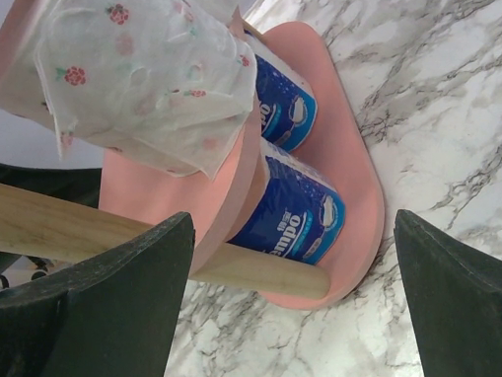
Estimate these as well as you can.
[request] Holding the wooden post at (x=33, y=223) still, which way must the gripper be shifted, left or right as the camera sees it, to end up at the wooden post at (x=33, y=223)?
Options: left | right
[reply] left
[request] To list the wooden post at (x=33, y=223) after the marble at (x=475, y=40) when naming things across the image from one edge to the other, which edge, left or right, do you begin at?
Options: left | right
[reply] right
[request] If you pan a magnifier upward starting at the photo's bottom edge, which of the wooden post at (x=33, y=223) or the marble at (x=475, y=40) does it pass over first?
Options: the wooden post | the marble
[reply] the wooden post
[request] Moving sideways, through which edge could the marble at (x=475, y=40) leave the frame after the shorter trip: right or left?
Options: left | right
[reply] right
